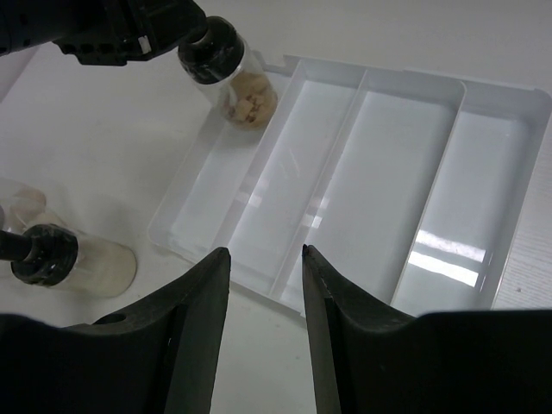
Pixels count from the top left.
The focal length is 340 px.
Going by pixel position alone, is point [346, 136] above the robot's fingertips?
Yes.
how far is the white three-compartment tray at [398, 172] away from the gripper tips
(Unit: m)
About 0.242 m straight-line.
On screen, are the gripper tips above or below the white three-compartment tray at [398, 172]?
The gripper tips appear below the white three-compartment tray at [398, 172] in the picture.
